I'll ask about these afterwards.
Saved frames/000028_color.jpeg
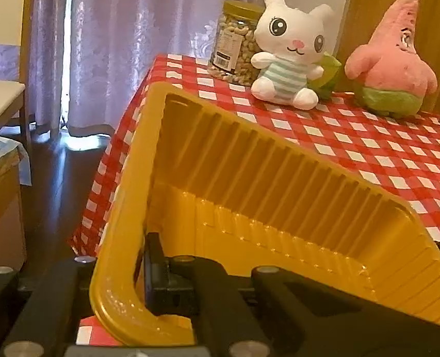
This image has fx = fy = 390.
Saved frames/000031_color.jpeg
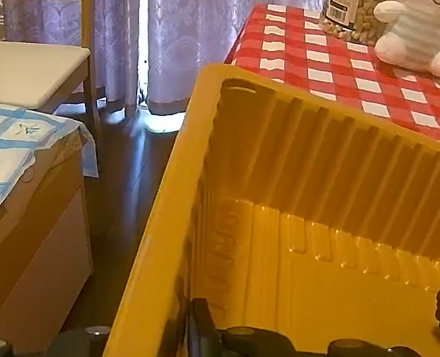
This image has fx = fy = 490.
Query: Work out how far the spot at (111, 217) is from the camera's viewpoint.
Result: Roughly 141.6cm
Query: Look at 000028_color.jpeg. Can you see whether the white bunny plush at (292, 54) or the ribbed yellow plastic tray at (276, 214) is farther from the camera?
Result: The white bunny plush
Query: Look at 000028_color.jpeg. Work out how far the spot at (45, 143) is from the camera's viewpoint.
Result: Roughly 165.8cm
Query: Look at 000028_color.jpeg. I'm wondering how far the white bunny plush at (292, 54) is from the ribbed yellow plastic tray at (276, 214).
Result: Roughly 35.4cm
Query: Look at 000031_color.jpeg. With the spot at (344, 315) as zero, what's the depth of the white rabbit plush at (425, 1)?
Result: Roughly 28.3cm
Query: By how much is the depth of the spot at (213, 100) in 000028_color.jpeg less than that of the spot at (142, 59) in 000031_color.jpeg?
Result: 115.4cm
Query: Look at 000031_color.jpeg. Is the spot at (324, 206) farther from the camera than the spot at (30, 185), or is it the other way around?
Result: The spot at (30, 185)
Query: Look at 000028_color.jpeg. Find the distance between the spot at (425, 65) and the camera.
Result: Roughly 69.0cm
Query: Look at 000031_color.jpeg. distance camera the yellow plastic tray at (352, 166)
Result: Roughly 26.5cm
